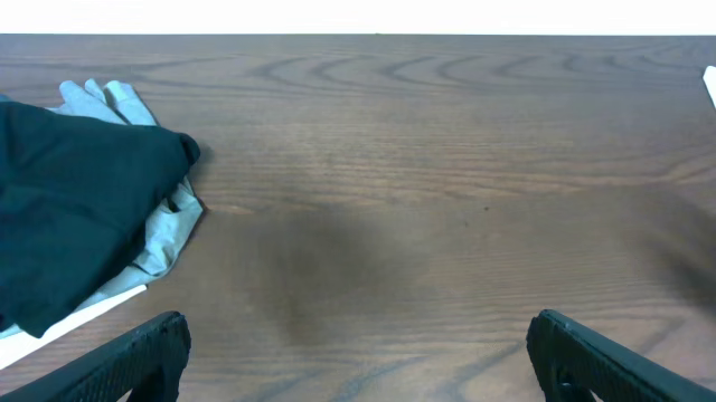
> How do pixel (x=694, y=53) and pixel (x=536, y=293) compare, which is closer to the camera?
pixel (x=536, y=293)
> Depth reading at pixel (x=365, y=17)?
about 612 millimetres
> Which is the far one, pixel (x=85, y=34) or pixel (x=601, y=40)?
pixel (x=601, y=40)
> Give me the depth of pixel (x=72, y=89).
about 427 millimetres
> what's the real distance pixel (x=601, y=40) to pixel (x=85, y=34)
about 908 millimetres
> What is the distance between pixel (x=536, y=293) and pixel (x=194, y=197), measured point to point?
about 407 millimetres
